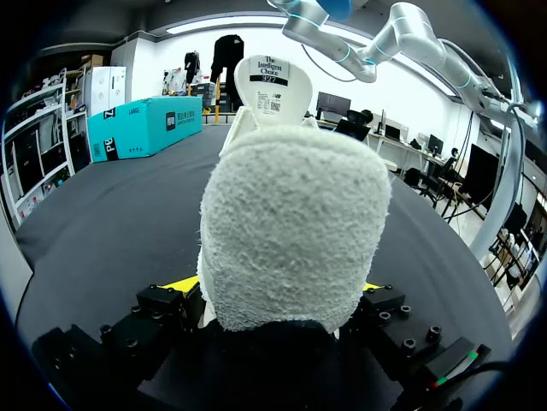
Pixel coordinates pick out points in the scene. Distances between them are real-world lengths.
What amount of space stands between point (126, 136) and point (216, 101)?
2.10 m

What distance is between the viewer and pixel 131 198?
210 mm

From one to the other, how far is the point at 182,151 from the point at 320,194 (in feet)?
1.55

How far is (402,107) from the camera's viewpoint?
8.300 feet

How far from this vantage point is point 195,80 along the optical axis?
2247 mm

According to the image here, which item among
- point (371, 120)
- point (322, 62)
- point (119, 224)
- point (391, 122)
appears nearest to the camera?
point (119, 224)

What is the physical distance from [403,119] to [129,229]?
4288 millimetres

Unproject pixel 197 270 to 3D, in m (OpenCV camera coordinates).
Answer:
(-0.062, 0.049, 0.134)

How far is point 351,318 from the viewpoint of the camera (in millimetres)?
73

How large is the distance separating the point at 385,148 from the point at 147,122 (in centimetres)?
374.3

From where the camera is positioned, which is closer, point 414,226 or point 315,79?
point 414,226

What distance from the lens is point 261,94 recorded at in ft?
0.42

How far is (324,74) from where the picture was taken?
7.894 ft

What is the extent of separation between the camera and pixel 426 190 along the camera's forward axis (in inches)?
89.90

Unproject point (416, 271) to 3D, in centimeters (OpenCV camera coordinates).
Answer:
(16.0, 6.7, 14.4)

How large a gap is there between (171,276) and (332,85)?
3.47m

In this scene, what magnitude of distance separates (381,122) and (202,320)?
358.7 centimetres

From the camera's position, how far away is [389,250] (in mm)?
171

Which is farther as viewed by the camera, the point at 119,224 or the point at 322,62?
the point at 322,62

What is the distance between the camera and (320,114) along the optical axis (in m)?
2.55

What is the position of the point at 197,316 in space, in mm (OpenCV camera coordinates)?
(-39, 56, 77)

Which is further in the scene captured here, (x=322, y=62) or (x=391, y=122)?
(x=391, y=122)

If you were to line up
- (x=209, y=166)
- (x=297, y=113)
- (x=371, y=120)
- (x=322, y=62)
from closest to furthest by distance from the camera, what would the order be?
(x=297, y=113), (x=209, y=166), (x=371, y=120), (x=322, y=62)
